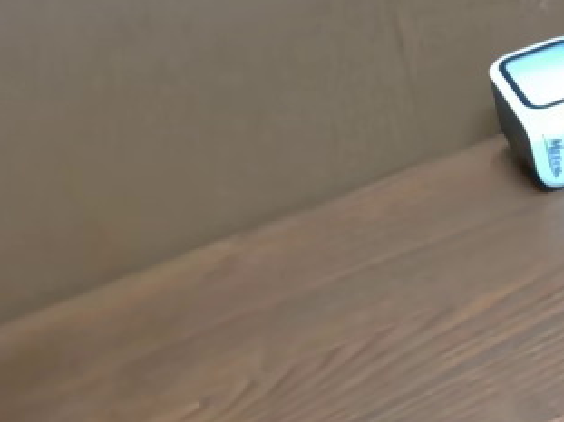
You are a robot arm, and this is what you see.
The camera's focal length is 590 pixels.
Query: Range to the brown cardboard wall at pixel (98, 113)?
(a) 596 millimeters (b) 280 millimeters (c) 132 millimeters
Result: (a)
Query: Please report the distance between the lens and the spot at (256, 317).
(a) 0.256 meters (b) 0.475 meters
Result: (b)
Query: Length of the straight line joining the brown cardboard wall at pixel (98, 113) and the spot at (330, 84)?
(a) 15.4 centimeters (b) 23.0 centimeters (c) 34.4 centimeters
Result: (b)
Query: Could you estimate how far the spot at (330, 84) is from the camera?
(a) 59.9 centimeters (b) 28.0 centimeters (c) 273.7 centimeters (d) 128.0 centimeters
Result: (a)
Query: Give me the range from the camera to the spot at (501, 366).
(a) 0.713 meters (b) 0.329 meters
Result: (b)
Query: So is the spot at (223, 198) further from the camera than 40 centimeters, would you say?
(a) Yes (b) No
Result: (a)
